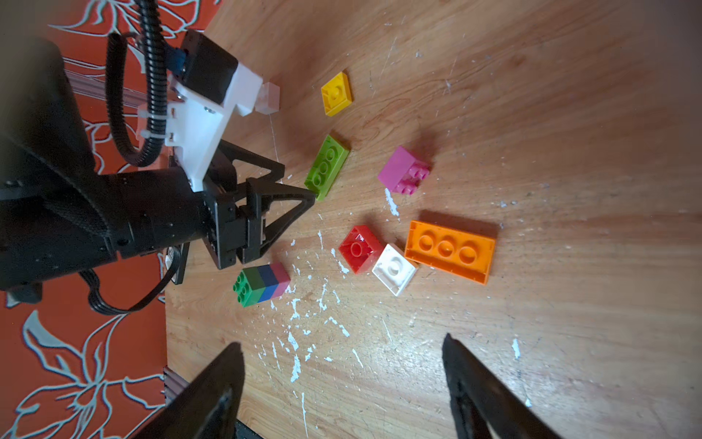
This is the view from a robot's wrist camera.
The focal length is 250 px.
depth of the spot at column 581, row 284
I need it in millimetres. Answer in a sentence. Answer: The depth of the spot at column 581, row 284 is 153mm.
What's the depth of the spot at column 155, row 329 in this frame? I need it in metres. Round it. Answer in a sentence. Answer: The z-distance from the camera to the spot at column 155, row 329 is 0.69m.
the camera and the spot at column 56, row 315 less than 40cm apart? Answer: No
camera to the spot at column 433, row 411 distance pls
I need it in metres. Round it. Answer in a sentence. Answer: Seen from the camera, the spot at column 433, row 411 lies at a depth of 0.21m.
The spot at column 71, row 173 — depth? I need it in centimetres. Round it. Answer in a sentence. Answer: Seen from the camera, the spot at column 71, row 173 lies at a depth of 15cm.
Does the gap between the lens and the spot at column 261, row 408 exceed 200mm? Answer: Yes
